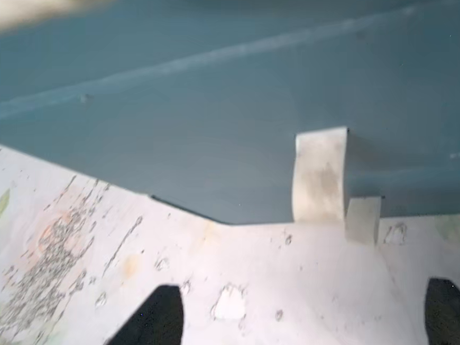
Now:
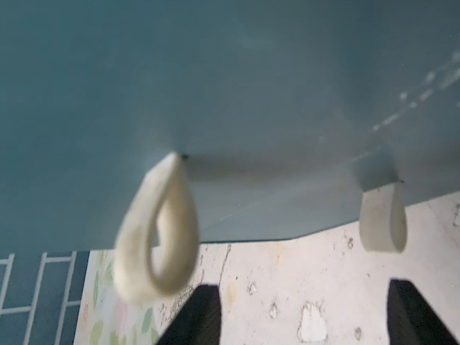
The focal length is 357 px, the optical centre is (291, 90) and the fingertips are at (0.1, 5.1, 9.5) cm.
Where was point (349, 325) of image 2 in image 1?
[272, 308]
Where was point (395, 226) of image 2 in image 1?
[375, 228]
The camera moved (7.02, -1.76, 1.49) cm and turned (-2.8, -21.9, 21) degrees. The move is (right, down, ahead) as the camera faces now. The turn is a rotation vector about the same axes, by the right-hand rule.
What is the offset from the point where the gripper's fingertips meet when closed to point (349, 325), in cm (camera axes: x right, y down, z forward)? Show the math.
In image 1: (272, 308)
Lens distortion: small
Without the rotation = (272, 308) rotated by (2.8, 21.9, -21) degrees = (493, 271)
Disparity in x = 493 - 349 = 144 px
Pixels from centre = 493 - 291 = 202 px
Depth = (focal length * move right - pixels from centre * move ahead) / disparity = (357 * 7.02 - 202 * 1.49) / 144 = (2506.14 - 300.98) / 144 = 2205.16 / 144 = 15.3 cm
Right of the camera ~ 2.5 cm
Down from the camera ~ 9.4 cm
Offset = (right, down, depth) - fingertips = (2.5, 9.4, 15.3) - (0.1, 5.1, 9.5) = (2.4, 4.3, 5.8) cm
Is that point where the fingertips would close? no
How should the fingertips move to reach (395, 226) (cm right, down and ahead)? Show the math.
In image 1: (375, 228)
Lens distortion: small
Without the rotation = (375, 228) rotated by (2.8, 21.9, -21) degrees = (591, 161)
Disparity in x = 591 - 395 = 196 px
Pixels from centre = 591 - 291 = 300 px
Depth = (focal length * move right - pixels from centre * move ahead) / disparity = (357 * 7.02 - 300 * 1.49) / 196 = (2506.14 - 447) / 196 = 2059.14 / 196 = 10.5 cm
Right of the camera ~ 3.0 cm
Down from the camera ~ 3.7 cm
Offset = (right, down, depth) - fingertips = (3.0, 3.7, 10.5) - (0.1, 5.1, 9.5) = (2.9, -1.4, 1.0) cm
Is that point where the fingertips would close? no
